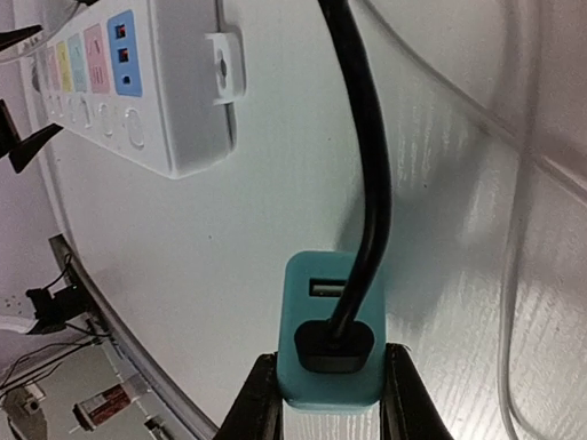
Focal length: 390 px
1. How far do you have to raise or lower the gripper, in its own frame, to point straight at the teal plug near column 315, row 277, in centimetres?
1.7 up
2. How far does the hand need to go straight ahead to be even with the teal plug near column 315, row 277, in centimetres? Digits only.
1.9
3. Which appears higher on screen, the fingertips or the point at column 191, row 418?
the fingertips
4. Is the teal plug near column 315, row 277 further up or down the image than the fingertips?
up
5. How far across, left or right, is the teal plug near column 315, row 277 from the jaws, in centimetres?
0.4 to the left
